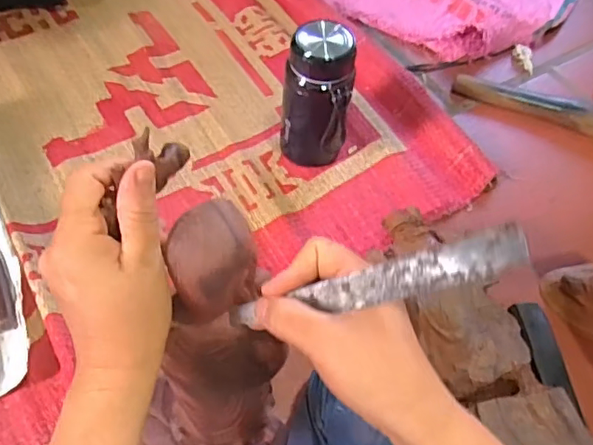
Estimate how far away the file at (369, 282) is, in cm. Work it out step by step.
Endpoints: (233, 324), (526, 235)
Real size ≈ 16.7 cm
Size in the image = √((526 − 233)² + (324 − 235)²) = 306 px
Focal length ≈ 540 px
Distance = focal length × real size / size in the image = 540 × 16.7 / 306 = 29.5 cm
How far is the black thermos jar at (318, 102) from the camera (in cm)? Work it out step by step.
Endpoints: (326, 19), (310, 167)
Real size ≈ 21.3 cm
Size in the image = √((326 − 310)² + (167 − 19)²) = 149 px
Distance = focal length × real size / size in the image = 540 × 21.3 / 149 = 77.2 cm
